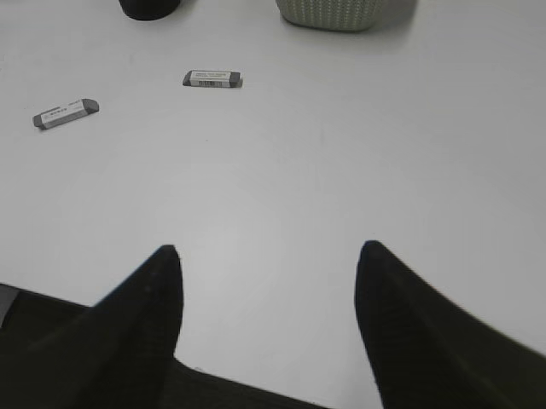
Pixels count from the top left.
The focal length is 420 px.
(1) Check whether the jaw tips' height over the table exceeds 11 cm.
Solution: yep
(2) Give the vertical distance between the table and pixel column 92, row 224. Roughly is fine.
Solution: approximately 0 cm
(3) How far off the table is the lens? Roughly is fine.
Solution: approximately 34 cm
